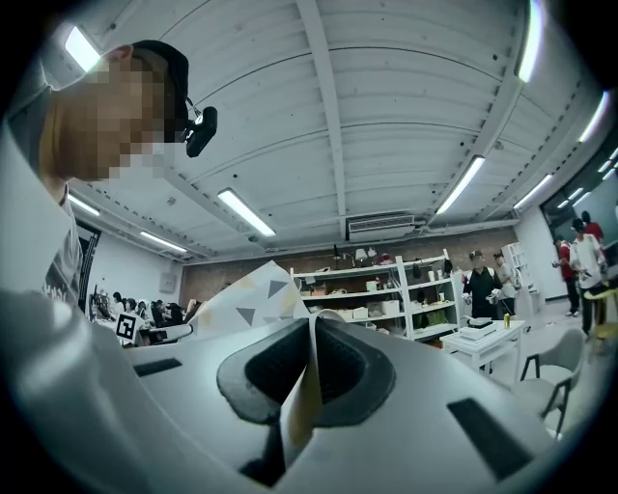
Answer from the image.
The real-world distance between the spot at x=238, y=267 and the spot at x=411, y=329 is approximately 4.2 m.
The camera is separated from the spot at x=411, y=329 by 1.9 m.
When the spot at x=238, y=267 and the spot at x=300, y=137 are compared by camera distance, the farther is the spot at x=238, y=267.
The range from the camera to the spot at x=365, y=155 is 1.6 m.
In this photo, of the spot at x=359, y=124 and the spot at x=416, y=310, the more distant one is the spot at x=416, y=310.
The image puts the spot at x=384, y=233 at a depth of 2.8 m.
